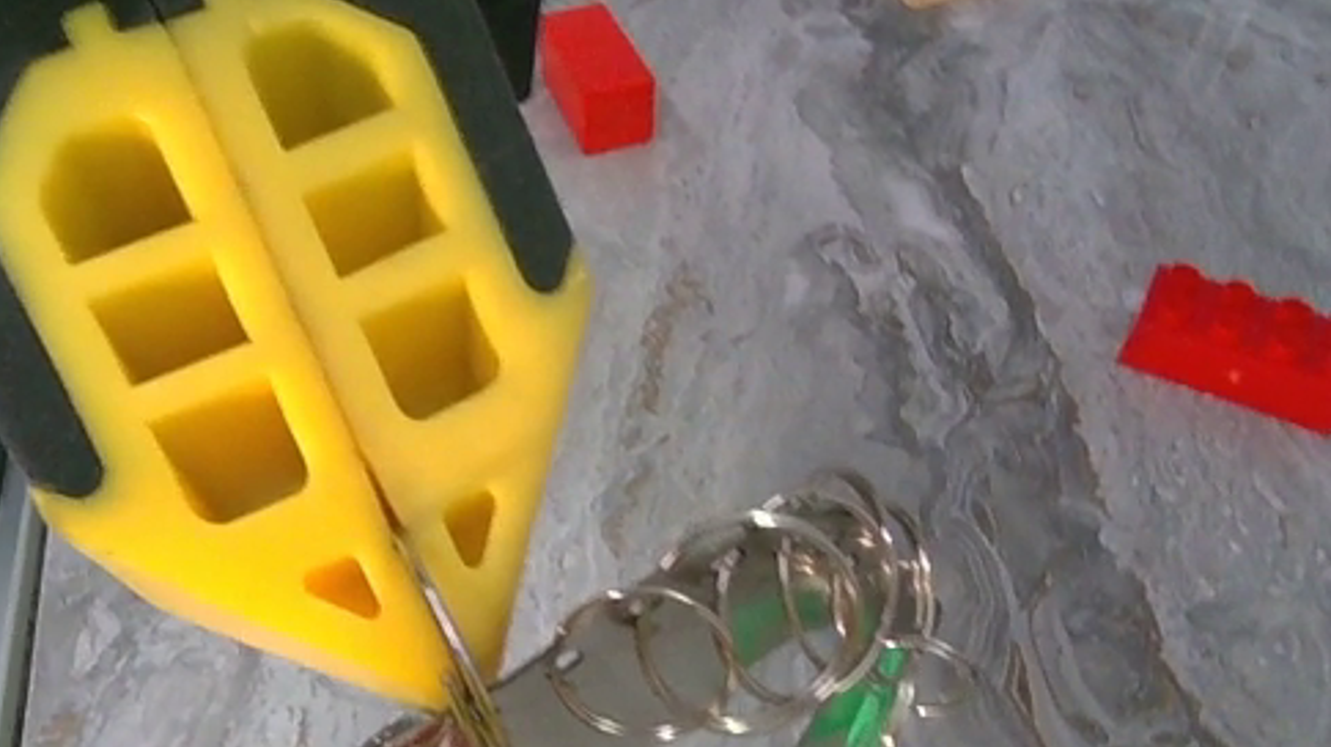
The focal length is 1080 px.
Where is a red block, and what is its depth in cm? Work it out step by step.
Position in the image: (1280, 358)
Opposite edges: (1233, 399), (1268, 298)
Size in the image = √((1268 - 1233)² + (399 - 298)²) = 107 px
Real size ≈ 3.3 cm
Distance = focal length · real size / size in the image = 1080 · 3.3 / 107 = 33.3 cm
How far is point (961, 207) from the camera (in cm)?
39.8
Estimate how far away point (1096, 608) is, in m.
0.291
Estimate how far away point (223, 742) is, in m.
0.278
